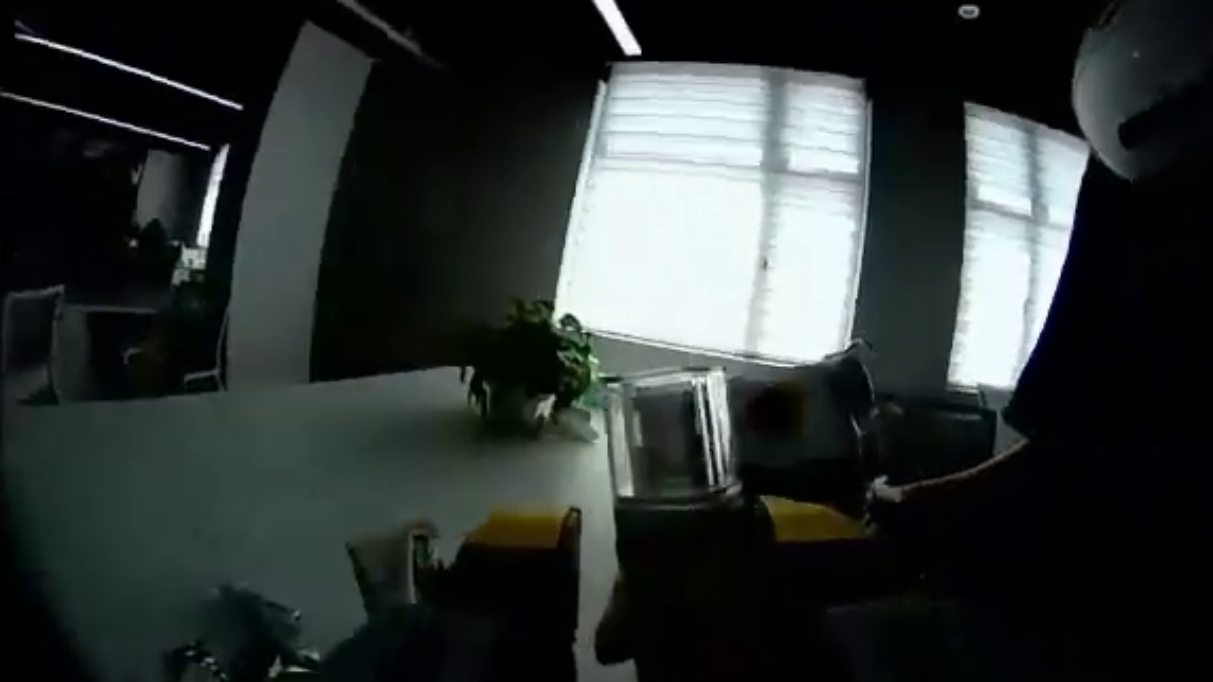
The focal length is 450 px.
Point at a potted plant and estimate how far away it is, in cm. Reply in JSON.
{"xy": [534, 363], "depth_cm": 108.4}
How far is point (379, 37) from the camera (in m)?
2.270
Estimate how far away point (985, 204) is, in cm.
220.3
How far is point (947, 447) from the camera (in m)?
1.446
